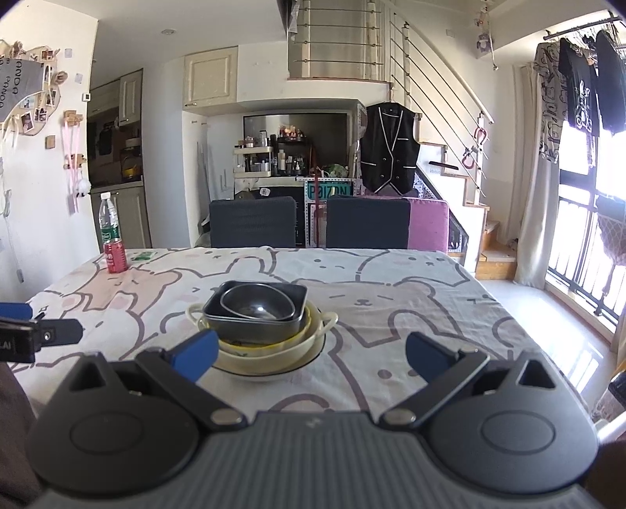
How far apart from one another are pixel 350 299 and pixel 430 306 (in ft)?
0.554

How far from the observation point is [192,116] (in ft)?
7.321

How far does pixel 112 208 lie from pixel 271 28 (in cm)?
178.9

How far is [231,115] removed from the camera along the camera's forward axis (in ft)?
8.191

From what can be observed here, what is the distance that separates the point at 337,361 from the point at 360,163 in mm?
2016

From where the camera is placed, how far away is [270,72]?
191.0 cm

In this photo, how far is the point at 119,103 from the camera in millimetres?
2038

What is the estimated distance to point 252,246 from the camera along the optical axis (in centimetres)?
130.3

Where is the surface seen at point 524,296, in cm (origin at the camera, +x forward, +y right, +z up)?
(211.7, 196.0, -25.5)

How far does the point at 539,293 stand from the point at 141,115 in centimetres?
411.2

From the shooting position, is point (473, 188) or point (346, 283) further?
point (473, 188)

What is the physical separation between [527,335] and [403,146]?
1.968m

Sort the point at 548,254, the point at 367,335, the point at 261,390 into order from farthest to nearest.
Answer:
the point at 548,254 → the point at 367,335 → the point at 261,390

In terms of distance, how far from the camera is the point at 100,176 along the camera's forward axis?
2.591 meters

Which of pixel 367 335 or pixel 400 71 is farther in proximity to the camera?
pixel 400 71

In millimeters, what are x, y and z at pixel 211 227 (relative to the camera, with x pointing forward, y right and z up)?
(1259, -455, 186)

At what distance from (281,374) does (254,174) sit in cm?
223.6

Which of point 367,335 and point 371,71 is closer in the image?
point 367,335

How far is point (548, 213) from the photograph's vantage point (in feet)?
6.853

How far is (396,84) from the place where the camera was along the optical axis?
1.918m

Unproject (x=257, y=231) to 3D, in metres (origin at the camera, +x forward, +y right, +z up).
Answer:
(1.279, -0.240, 0.167)

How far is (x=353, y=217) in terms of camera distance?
4.284ft

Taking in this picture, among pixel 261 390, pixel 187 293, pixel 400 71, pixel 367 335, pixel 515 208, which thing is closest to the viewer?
pixel 261 390
